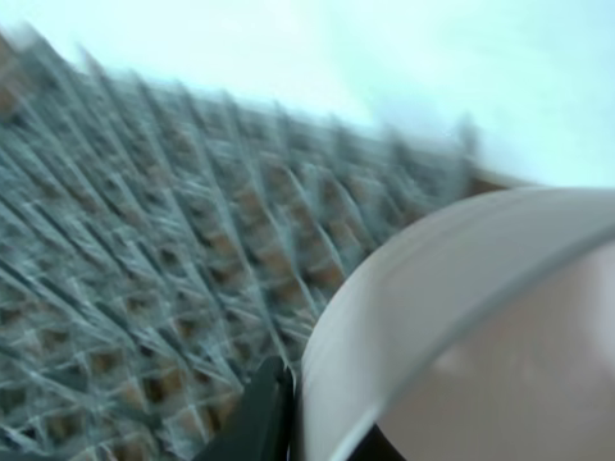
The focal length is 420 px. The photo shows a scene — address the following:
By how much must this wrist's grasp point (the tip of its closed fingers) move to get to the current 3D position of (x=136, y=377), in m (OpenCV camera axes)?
(-0.132, 0.083, 0.231)

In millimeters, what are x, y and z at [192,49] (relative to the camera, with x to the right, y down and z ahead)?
(-127, -201, 456)

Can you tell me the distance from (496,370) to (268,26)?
37.3 centimetres

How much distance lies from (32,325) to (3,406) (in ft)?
0.220

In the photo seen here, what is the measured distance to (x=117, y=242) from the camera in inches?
15.69

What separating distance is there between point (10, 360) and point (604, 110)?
1.713ft

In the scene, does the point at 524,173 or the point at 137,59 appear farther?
the point at 137,59

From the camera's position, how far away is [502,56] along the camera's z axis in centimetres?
32.8

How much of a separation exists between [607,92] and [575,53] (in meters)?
0.042

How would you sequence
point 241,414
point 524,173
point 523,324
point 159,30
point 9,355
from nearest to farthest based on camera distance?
point 241,414
point 523,324
point 9,355
point 524,173
point 159,30

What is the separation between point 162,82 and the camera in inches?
20.34

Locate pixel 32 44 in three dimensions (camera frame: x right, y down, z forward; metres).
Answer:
(-0.309, -0.210, 0.454)

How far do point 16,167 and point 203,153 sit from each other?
0.714 feet

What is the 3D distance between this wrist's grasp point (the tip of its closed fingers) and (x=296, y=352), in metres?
0.243

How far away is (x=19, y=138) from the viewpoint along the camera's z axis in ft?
1.527

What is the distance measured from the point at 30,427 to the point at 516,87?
0.467m

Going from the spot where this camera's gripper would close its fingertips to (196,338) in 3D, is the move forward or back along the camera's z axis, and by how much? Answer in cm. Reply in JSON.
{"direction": "forward", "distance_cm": 24.6}

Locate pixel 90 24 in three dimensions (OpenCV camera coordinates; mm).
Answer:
(-264, -250, 494)

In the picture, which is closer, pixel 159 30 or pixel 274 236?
pixel 274 236

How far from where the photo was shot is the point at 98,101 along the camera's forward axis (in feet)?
1.631

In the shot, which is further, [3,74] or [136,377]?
[3,74]

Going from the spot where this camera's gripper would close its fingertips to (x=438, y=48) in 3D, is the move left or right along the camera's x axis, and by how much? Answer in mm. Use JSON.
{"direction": "right", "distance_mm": 112}

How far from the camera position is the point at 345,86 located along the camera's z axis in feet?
1.351

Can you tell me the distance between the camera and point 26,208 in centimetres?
42.6

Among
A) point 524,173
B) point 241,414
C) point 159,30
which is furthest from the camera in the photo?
point 159,30

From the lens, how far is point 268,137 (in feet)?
1.504

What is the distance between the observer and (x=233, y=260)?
0.382 m
